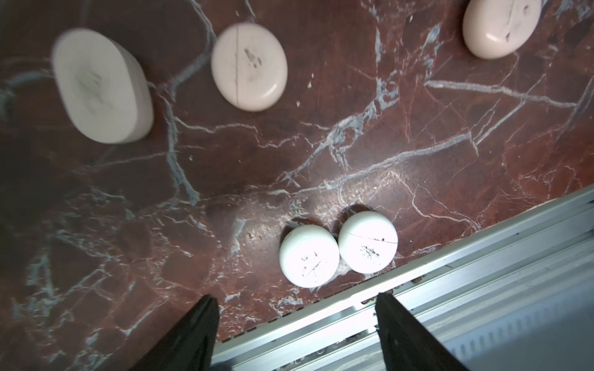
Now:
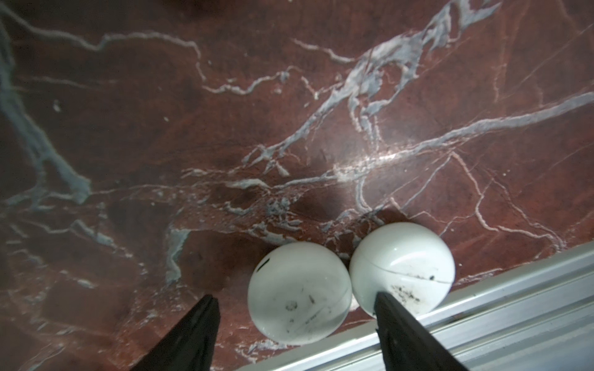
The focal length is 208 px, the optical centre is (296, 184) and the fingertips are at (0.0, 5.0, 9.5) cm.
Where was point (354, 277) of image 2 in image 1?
[340, 246]
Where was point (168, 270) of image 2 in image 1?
[233, 245]
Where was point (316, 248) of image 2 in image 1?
[317, 227]
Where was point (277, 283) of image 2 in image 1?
[295, 245]
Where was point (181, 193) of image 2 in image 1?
[243, 199]
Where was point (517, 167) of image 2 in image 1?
[431, 177]
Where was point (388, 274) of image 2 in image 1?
[358, 238]
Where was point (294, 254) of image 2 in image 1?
[304, 230]
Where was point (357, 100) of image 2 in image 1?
[333, 147]
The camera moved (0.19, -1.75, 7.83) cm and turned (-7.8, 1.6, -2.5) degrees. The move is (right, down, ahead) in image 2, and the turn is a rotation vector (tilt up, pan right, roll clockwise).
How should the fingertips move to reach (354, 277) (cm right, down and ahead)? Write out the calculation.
Match in image 1: (340, 246)
Lens distortion: small
Corrected for the turn = (340, 246) rotated by (7.8, -1.6, 2.5) degrees = (331, 218)
Parallax in y = 218 − 277 = -59 px
Pixels from centre = 218 − 184 = 34 px
Depth = (focal length × move down − pixels from centre × move ahead) ÷ parallax = (208 × (-1.75) − 34 × 7.83) ÷ (-59) = (-364 − 266.22) ÷ (-59) = -630.22 ÷ (-59) = 10.7 cm
Right of the camera ≈ 3.0 cm
Down from the camera ≈ 4.5 cm
From the fingertips = (right, down, depth) − fingertips = (3.0, 4.5, 10.7) − (0.0, 5.0, 9.5) = (3.0, -0.5, 1.2) cm
Is that point where the fingertips would close? maybe
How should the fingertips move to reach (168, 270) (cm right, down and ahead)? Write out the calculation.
Match in image 1: (233, 245)
Lens distortion: small
Corrected for the turn = (233, 245) rotated by (7.8, -1.6, 2.5) degrees = (227, 213)
Parallax in x = 227 − 168 = 59 px
Pixels from centre = 227 − 296 = -69 px
Depth = (focal length × move right − pixels from centre × move ahead) ÷ parallax = (208 × 0.19 − (-69) × 7.83) ÷ 59 = (39.52 − (-540.27)) ÷ 59 = 579.79 ÷ 59 = 9.8 cm
Right of the camera ≈ -6.1 cm
Down from the camera ≈ 3.8 cm
From the fingertips = (right, down, depth) − fingertips = (-6.1, 3.8, 9.8) − (0.0, 5.0, 9.5) = (-6.1, -1.2, 0.3) cm
Is that point where the fingertips would close? no
